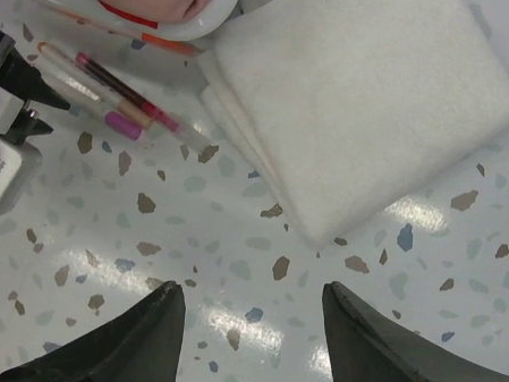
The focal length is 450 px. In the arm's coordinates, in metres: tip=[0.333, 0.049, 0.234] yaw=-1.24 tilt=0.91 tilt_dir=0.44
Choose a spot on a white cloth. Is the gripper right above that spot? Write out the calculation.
White cloth: pixel (362, 82)
Where the gripper would land: (292, 264)
Offset right in the picture ≈ 0.054 m
Offset up in the picture ≈ 0.136 m
Picture right, in the arm's axes = (cos(yaw), sin(yaw)) = (cos(-1.24), sin(-1.24)) = (0.325, -0.946)
Picture up, in the arm's axes = (-sin(yaw), cos(yaw)) = (0.946, 0.325)
Move = offset right · picture right + offset up · picture up = 0.054 · (0.325, -0.946) + 0.136 · (0.946, 0.325) = (0.146, -0.007) m
Goal = tip + move = (0.333, 0.049) + (0.146, -0.007) = (0.479, 0.042) m
Length of the move = √(0.146² + (-0.007)²) = 0.146 m
Lined up (within 0.02 m)? 0.146 ≥ 0.02, so no
